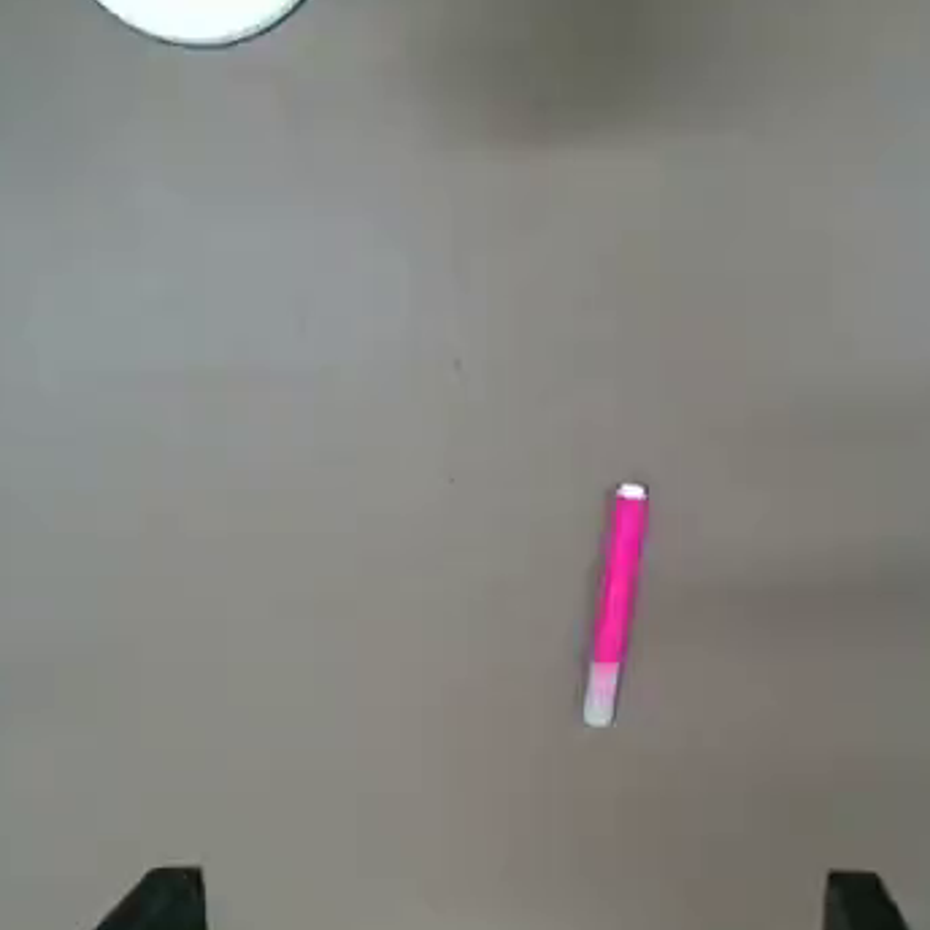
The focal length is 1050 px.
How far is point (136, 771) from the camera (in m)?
0.586
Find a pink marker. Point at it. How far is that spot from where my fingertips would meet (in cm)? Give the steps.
Where the fingertips would meet: at (522, 887), depth ≈ 15.6 cm
Pink marker: at (623, 547), depth ≈ 55.3 cm
Ahead = object depth - fingertip depth = 55.3 - 15.6 = 39.7 cm
Right of the fingertips ≈ 3.2 cm
Down from the fingertips ≈ -5.1 cm
Distance = √(ahead² + right² + down²) = √(39.7² + 3.2² + (-5.1)²) = 40.2 cm
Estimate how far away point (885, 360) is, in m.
0.547
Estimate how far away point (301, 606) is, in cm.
56.9
